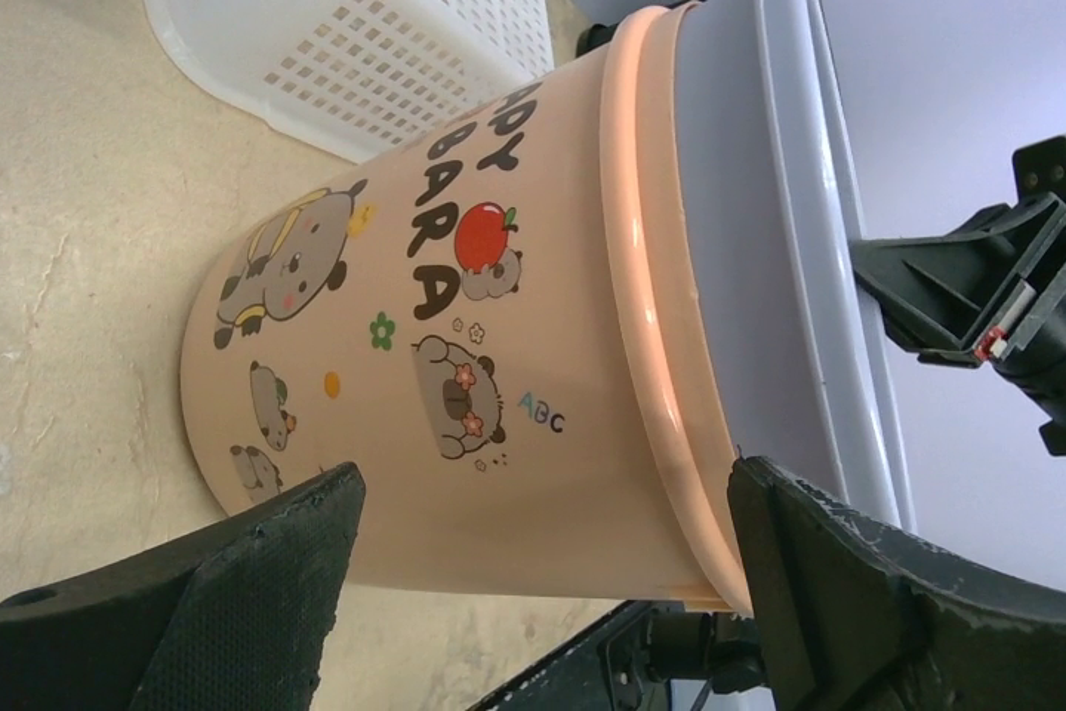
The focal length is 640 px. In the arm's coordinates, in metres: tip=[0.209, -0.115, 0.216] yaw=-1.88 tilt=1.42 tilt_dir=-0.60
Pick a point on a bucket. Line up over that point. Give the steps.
Bucket: at (447, 334)
Spot straight below the gripper: (81, 532)
Error right in the image ≈ 0.004 m
Error up in the image ≈ 0.046 m
Image right, in the arm's axes = (cos(yaw), sin(yaw)) = (cos(-1.88), sin(-1.88)) = (-0.304, -0.953)
Image up, in the arm's axes = (-sin(yaw), cos(yaw)) = (0.953, -0.304)
Move = error right × image right + error up × image up = 0.004 × (-0.304, -0.953) + 0.046 × (0.953, -0.304) = (0.043, -0.018) m
Goal = tip + move = (0.209, -0.115) + (0.043, -0.018) = (0.252, -0.133) m
Length of the move = √(0.043² + (-0.018)²) = 0.047 m
Lined up to begin with (within 0.02 m)? 0.047 ≥ 0.02, so no
